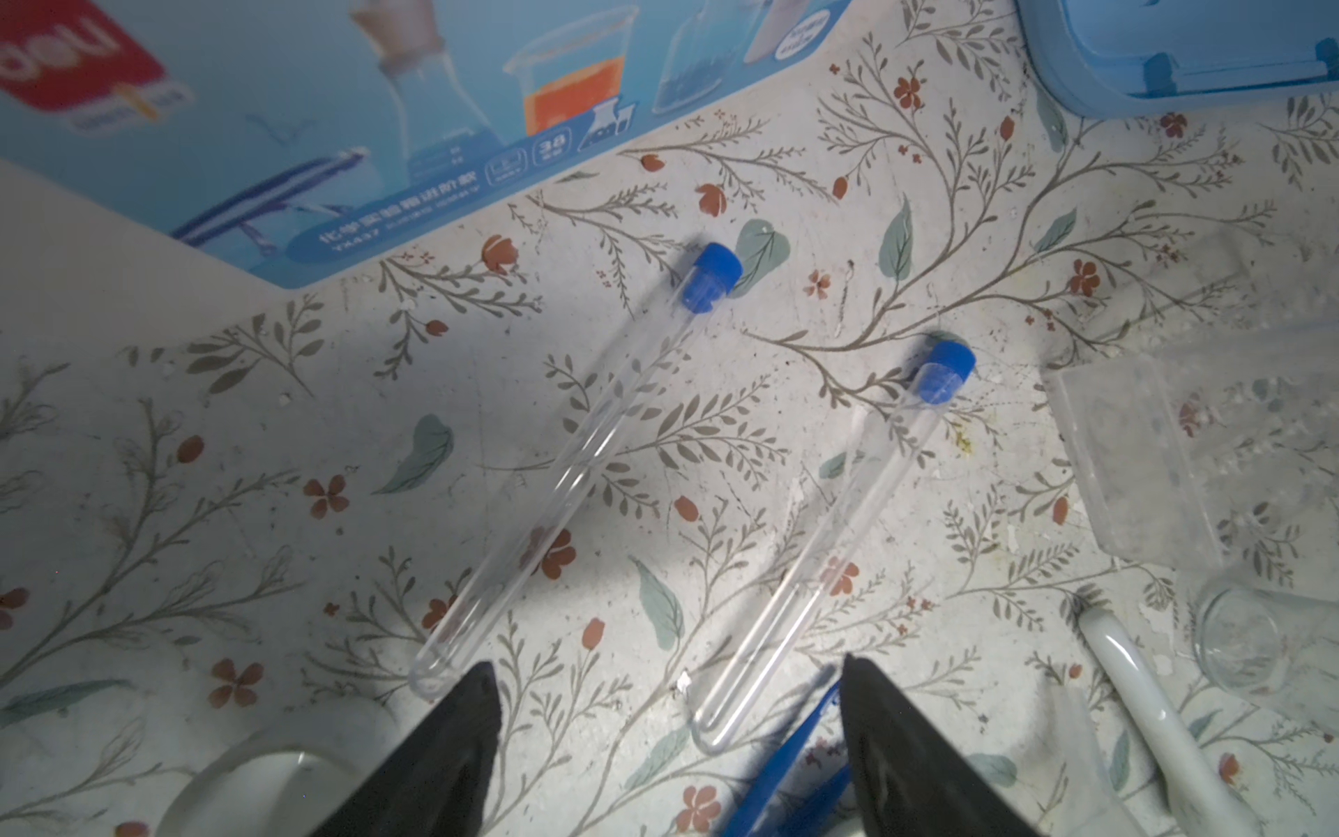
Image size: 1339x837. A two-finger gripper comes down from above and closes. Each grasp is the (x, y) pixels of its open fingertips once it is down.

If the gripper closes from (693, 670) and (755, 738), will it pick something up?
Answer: No

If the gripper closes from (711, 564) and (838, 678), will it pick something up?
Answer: Yes

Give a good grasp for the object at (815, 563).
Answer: [[746, 516], [853, 649]]

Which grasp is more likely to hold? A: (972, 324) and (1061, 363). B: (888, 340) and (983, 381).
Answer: B

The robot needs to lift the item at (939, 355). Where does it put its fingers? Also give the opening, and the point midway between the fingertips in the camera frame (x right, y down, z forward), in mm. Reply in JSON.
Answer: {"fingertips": [[895, 351], [963, 409]], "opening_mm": 35, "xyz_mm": [99, -14, 180]}

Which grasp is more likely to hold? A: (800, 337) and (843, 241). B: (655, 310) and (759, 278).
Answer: B

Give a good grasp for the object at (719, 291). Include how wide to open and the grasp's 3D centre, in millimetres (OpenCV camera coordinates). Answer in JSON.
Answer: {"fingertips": [[663, 248], [744, 324]], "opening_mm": 38, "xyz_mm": [12, -43, 165]}

